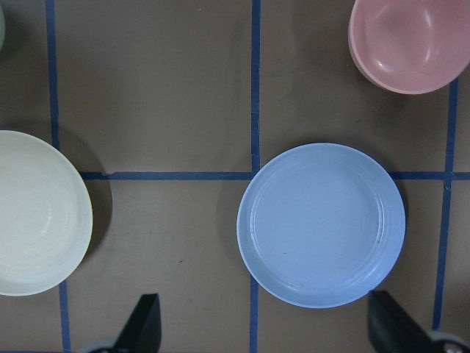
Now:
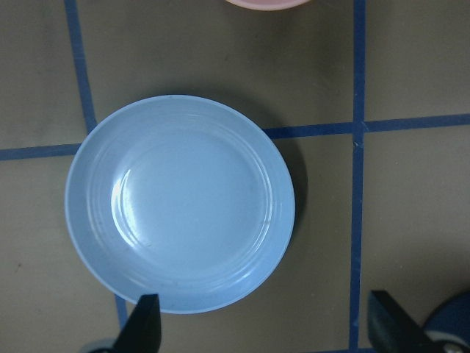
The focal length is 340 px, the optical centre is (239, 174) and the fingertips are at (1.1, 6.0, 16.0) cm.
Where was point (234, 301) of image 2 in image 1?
[350, 302]
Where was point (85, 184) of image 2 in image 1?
[250, 202]
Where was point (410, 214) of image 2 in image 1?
out of view
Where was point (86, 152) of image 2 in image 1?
[257, 179]
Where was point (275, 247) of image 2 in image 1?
[384, 262]
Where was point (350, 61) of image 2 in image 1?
[445, 129]
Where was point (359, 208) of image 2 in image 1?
[445, 236]
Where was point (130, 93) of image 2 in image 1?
[287, 139]
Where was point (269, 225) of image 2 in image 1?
[380, 244]
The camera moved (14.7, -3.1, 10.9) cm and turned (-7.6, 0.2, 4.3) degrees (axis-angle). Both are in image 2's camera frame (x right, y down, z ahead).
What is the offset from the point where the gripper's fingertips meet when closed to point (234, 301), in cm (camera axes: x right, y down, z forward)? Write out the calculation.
Same point in image 1: (350, 302)
Lens distortion: small
Corrected for the turn = (350, 302) rotated by (7.6, -0.2, -4.3) degrees = (352, 244)
Parallax in x = 352 − 234 = 118 px
Pixels from centre = 352 − 239 = 113 px
Depth = (focal length × move right − pixels from centre × move ahead) ÷ parallax = (340 × 14.7 − 113 × 10.9) ÷ 118 = (4998 − 1231.7) ÷ 118 = 3766.3 ÷ 118 = 31.9 cm
Right of the camera = (x − centre x) × depth ÷ focal length = (234 − 239) × 31.9 ÷ 340 = -0.5 cm
Down from the camera = (y − centre y) × depth ÷ focal length = (301 − 174) × 31.9 ÷ 340 = 11.9 cm
From the fingertips = (right, down, depth) − fingertips = (-0.5, 11.9, 31.9) − (1.1, 6.0, 16.0) = (-1.6, 5.9, 15.9) cm
If I closed now, would that point be between the fingertips? no
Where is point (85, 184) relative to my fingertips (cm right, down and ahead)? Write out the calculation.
Same point in image 1: (250, 202)
Lens distortion: small
Corrected for the turn = (250, 202) rotated by (7.6, -0.2, -4.3) degrees = (249, 156)
Parallax in x = 249 − 85 = 164 px
Pixels from centre = 249 − 239 = 10 px
Depth = (focal length × move right − pixels from centre × move ahead) ÷ parallax = (340 × 14.7 − 10 × 10.9) ÷ 164 = (4998 − 109) ÷ 164 = 4889 ÷ 164 = 29.8 cm
Right of the camera = (x − centre x) × depth ÷ focal length = (85 − 239) × 29.8 ÷ 340 = -13.5 cm
Down from the camera = (y − centre y) × depth ÷ focal length = (184 − 174) × 29.8 ÷ 340 = 0.9 cm
From the fingertips = (right, down, depth) − fingertips = (-13.5, 0.9, 29.8) − (1.1, 6.0, 16.0) = (-14.6, -5.1, 13.8) cm
If I closed now, would that point be between the fingertips? no
